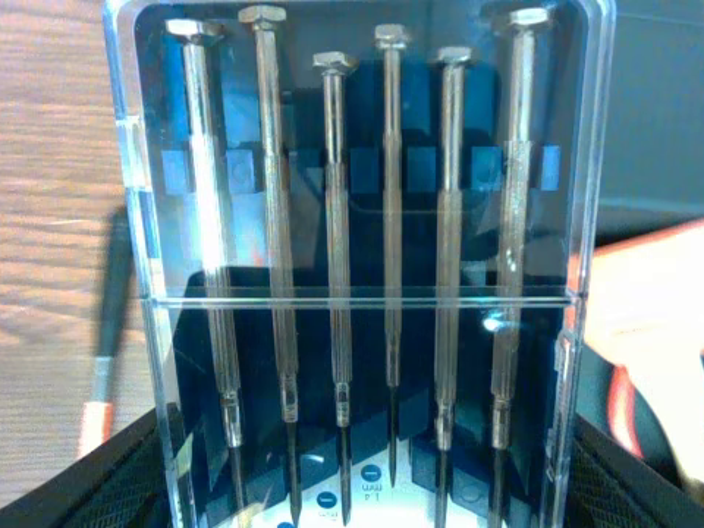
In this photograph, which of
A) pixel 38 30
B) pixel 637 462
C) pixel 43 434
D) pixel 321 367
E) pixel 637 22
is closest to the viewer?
pixel 637 462

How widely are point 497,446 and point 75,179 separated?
291 millimetres

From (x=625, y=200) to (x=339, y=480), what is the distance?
303 millimetres

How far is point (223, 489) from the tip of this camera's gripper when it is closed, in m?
0.03

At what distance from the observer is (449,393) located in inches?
3.43

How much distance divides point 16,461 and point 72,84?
0.22 metres

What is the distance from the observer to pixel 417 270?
0.08m

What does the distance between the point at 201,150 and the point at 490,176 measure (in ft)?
0.16

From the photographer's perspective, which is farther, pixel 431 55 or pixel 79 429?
pixel 79 429

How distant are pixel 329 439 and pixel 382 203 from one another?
4.7cm

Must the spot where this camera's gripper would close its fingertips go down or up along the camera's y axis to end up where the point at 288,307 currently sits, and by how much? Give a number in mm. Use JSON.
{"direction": "up", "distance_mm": 26}

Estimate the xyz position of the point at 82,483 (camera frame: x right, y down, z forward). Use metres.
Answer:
(-0.035, 0.029, 0.064)

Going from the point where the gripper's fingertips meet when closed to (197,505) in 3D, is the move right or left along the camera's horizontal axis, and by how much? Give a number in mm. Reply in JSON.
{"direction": "left", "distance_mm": 34}

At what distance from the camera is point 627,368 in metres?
0.28

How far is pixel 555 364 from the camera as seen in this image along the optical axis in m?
0.08

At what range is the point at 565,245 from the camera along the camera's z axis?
0.258 feet

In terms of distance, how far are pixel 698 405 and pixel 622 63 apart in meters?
0.23

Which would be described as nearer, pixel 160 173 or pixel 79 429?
pixel 160 173

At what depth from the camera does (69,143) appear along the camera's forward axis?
0.959 ft

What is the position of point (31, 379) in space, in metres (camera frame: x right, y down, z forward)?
(-0.180, 0.065, 0.273)

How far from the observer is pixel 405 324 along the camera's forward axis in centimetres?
8.5

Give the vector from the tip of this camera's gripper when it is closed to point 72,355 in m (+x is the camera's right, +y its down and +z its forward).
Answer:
(-0.162, 0.018, 0.182)

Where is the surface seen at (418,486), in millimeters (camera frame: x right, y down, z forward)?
(13, 45, 94)

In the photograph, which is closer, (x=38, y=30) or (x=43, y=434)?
(x=43, y=434)

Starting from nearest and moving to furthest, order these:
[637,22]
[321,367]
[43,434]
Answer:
[321,367] < [43,434] < [637,22]

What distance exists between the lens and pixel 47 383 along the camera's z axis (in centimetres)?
27.4

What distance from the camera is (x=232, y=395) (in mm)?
90
